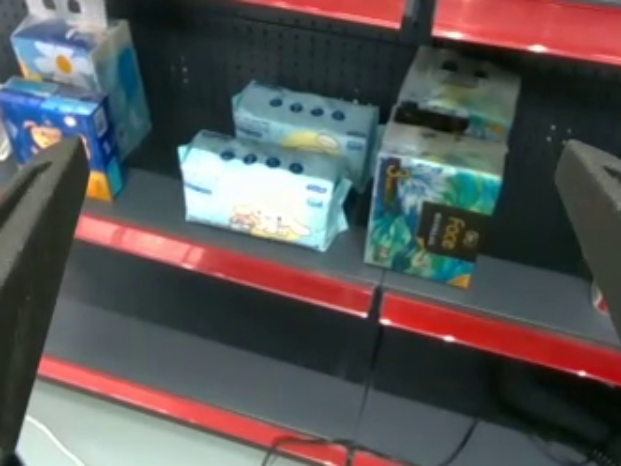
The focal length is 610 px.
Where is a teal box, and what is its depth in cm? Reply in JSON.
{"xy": [438, 183], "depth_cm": 66.1}
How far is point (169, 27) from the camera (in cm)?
90.6
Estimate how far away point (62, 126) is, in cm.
79.5
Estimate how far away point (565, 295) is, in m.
0.757
